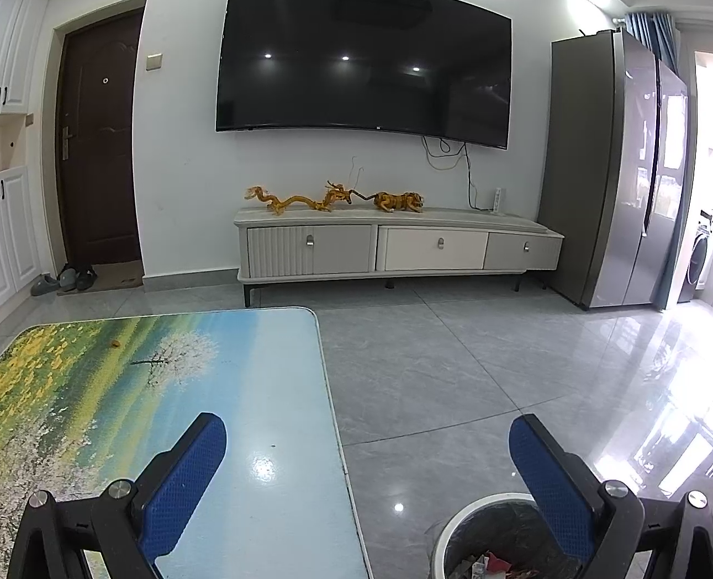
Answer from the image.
- Which object lies further away from the lens, the round white bin at [448, 526] or point [616, 214]?
1) the round white bin at [448, 526]
2) point [616, 214]
- 2
- depth check: point [645, 417] vs point [531, 260], which is farther
1) point [531, 260]
2) point [645, 417]
- 1
- how far is the round white bin at [448, 526] from point [217, 483] in real life
1) 18.3 cm
2) 32.2 cm
- 2
